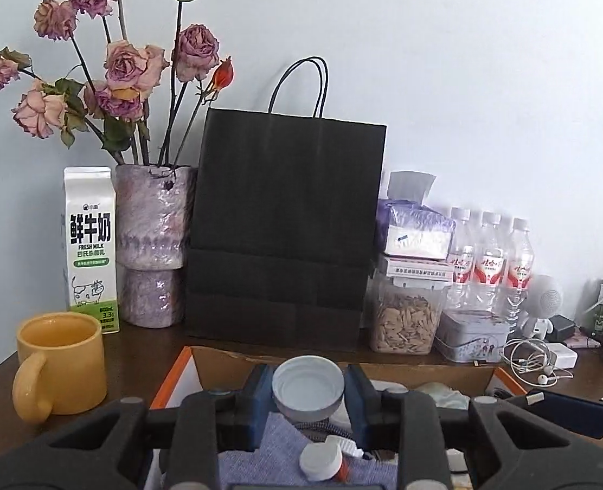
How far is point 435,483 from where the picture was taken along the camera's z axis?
0.191ft

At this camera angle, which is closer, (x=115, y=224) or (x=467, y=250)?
(x=115, y=224)

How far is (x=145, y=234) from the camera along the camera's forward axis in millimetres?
538

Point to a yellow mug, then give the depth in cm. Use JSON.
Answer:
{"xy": [60, 368], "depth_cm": 31.8}

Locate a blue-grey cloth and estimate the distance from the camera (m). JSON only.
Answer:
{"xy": [269, 461], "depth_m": 0.235}

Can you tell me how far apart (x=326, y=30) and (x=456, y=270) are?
45.7cm

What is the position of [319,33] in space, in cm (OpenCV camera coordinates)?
(2.8, -35.7, 61.7)

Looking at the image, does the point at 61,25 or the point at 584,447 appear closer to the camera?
the point at 584,447

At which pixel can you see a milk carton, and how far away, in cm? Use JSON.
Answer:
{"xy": [91, 249], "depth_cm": 49.8}

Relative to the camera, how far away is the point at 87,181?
497mm

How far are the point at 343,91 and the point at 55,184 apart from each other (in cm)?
53.8

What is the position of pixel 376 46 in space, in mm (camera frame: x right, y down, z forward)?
(124, -340, 623)

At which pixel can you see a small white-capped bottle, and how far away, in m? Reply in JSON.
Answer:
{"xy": [323, 461], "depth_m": 0.234}

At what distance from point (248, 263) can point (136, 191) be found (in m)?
0.19

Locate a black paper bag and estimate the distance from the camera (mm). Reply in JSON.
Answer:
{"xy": [285, 227], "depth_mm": 560}

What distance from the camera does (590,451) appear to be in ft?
0.18

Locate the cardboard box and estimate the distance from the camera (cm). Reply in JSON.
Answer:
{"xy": [225, 366], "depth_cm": 37.9}

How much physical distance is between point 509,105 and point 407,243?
1.196 ft

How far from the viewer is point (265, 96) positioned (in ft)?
2.08

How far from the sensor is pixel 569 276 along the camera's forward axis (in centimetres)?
70.1

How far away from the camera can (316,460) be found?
0.769 feet

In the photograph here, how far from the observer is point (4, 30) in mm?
583

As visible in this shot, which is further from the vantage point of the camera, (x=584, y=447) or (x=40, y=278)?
(x=40, y=278)
